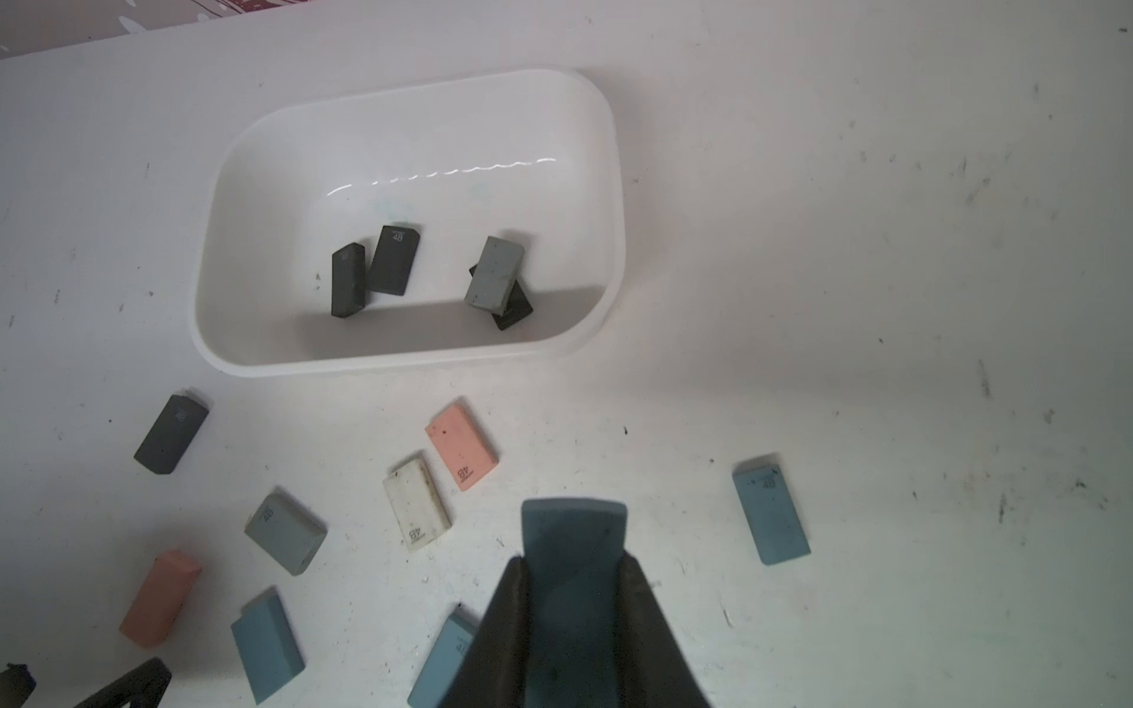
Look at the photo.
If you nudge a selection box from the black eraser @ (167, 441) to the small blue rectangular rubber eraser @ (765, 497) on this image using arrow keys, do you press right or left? right
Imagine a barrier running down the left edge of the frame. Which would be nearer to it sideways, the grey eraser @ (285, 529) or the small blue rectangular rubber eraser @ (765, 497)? the grey eraser
